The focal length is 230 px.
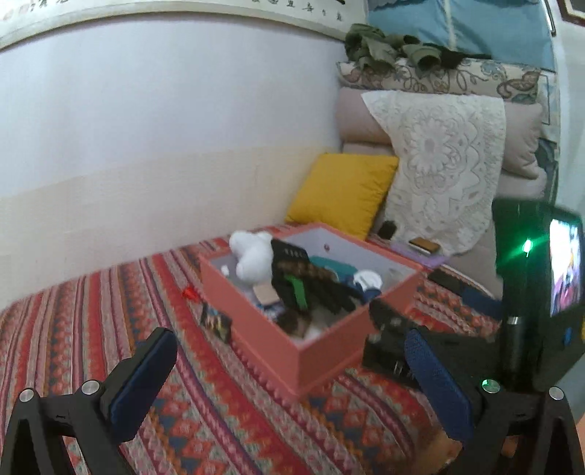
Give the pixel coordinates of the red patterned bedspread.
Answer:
[91,310]

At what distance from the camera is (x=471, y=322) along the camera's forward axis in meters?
0.436

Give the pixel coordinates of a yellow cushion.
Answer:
(344, 192)

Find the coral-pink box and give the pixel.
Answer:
(263,340)

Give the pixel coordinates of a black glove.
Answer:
(310, 288)

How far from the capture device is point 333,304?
403 millimetres

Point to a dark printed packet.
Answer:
[215, 321]

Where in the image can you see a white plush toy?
(252,256)

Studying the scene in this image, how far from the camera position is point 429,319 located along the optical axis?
0.471 metres

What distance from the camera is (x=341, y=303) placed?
1.321 feet
